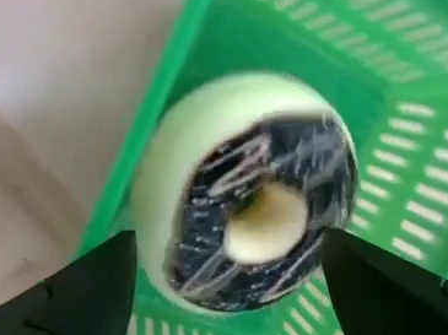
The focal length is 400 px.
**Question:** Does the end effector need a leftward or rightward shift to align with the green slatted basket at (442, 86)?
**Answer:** Right

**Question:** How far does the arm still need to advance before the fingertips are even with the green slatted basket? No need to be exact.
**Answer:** 5 cm

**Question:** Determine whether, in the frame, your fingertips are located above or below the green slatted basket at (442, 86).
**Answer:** Below

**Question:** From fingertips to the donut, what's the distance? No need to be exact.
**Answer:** 1 cm

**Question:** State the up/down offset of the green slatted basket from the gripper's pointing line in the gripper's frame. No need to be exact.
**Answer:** Up: 4 cm

